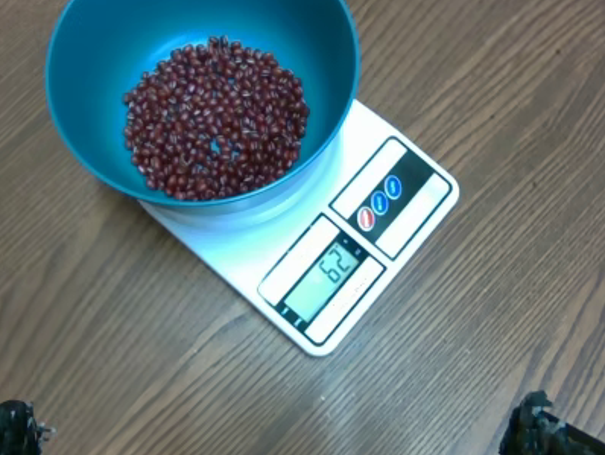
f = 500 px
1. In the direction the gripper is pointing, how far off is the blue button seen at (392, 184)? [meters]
0.243 meters
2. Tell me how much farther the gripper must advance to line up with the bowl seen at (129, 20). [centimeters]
26.4 centimeters
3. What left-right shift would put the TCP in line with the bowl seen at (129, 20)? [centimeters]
left 9.2 centimeters
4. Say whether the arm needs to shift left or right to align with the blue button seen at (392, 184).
right
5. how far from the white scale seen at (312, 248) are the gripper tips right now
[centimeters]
22.5 centimeters
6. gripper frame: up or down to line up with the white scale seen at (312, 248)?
down
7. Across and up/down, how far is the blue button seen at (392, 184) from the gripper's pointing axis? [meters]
right 0.075 meters, down 0.030 meters
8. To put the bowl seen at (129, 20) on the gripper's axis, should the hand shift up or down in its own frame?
up
